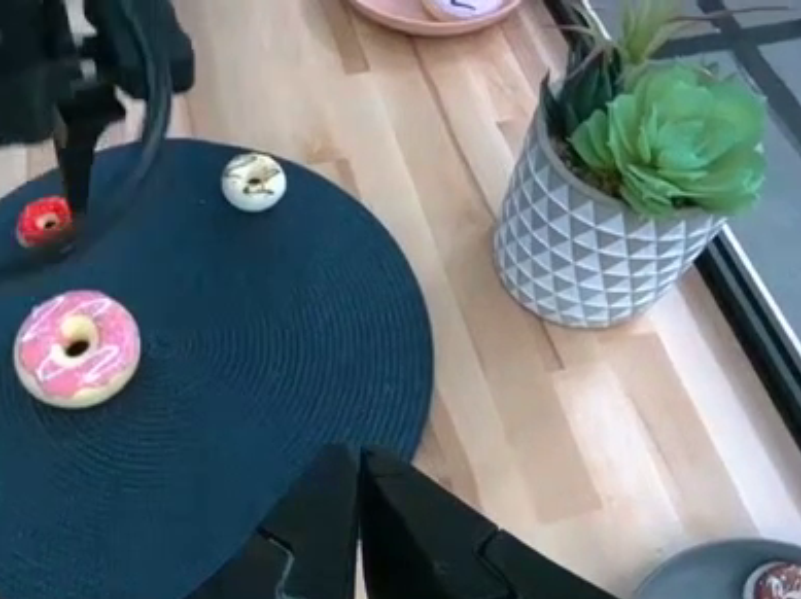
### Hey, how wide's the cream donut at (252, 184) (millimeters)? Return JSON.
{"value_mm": 49}

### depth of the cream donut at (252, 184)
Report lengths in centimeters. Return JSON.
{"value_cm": 51.4}

